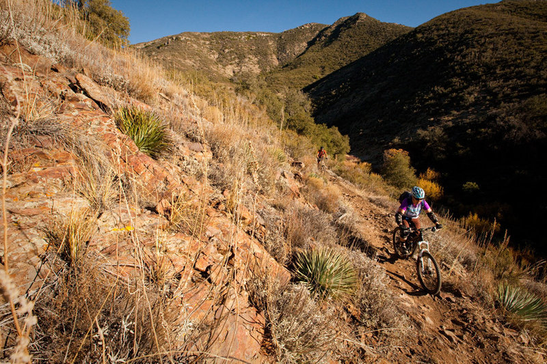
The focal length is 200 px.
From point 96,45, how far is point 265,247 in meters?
6.80

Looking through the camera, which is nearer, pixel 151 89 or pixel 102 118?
pixel 102 118

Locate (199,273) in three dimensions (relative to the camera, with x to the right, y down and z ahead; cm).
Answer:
(-73, 91, 202)

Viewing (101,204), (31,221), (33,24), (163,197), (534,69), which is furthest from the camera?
(534,69)

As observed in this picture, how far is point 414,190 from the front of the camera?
4426mm

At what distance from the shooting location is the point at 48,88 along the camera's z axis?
9.53 ft

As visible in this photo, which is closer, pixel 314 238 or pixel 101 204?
pixel 101 204

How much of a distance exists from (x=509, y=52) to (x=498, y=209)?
91.4 ft

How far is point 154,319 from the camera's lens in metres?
1.31

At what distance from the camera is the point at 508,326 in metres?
3.38

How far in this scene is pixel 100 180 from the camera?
2.38 meters

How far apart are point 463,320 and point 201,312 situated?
428 centimetres

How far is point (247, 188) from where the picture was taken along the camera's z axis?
395 centimetres

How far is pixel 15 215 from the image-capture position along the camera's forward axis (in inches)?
66.9

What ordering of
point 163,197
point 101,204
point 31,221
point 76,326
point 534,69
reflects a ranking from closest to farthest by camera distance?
point 76,326 < point 31,221 < point 101,204 < point 163,197 < point 534,69

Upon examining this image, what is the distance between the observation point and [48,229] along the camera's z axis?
1621mm

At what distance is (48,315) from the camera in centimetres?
116

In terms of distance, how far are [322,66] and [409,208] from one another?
70.3 meters

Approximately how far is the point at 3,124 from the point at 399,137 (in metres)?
30.9

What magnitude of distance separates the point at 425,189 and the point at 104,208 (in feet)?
66.9

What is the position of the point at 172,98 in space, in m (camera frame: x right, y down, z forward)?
(-2.84, -2.35, 5.75)

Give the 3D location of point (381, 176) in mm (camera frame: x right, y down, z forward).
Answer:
(9182, -466, 17438)

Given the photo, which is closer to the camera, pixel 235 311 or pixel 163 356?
pixel 163 356
